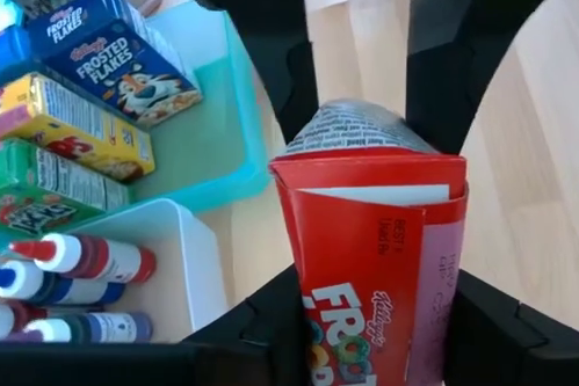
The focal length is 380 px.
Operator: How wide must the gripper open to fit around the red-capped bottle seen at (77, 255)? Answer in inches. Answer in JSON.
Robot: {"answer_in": 1.3}
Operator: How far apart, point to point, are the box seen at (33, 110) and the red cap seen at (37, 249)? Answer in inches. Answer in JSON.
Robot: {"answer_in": 4.0}
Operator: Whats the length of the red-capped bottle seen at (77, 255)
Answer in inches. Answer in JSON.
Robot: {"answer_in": 4.6}
